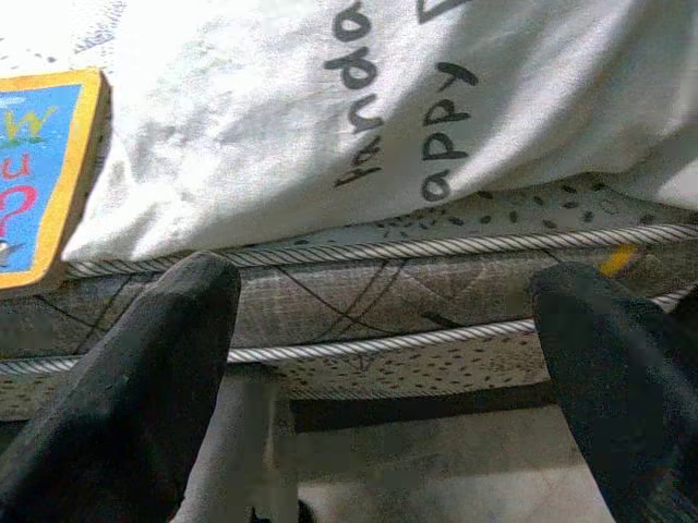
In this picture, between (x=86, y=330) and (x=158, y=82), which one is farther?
(x=86, y=330)

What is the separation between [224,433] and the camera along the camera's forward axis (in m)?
0.257

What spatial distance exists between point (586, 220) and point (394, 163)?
0.416ft

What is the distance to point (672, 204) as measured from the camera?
0.238 meters

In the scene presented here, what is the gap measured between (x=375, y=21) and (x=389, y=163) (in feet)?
0.199

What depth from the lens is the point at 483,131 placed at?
20.3 centimetres

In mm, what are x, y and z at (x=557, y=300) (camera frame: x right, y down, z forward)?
(42, 9, 90)

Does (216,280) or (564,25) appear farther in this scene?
(564,25)

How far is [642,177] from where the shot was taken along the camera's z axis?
23.5 centimetres

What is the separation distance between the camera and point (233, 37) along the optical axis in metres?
0.199

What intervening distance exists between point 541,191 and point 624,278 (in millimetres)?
75

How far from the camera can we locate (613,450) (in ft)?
0.237

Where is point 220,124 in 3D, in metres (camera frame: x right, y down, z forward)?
(-0.061, -0.062, 0.207)

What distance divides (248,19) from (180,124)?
0.060 metres

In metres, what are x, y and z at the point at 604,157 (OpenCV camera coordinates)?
(0.122, -0.048, 0.213)

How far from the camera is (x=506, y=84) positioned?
189 mm

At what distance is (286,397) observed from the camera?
0.361 metres

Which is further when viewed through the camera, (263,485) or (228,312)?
(263,485)

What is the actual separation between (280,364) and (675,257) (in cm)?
25.8

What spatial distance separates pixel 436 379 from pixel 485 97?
265mm

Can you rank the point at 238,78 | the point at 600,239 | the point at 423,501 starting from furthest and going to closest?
1. the point at 423,501
2. the point at 600,239
3. the point at 238,78

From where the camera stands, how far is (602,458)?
75 mm

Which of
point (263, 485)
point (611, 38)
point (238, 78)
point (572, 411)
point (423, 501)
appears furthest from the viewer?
point (423, 501)
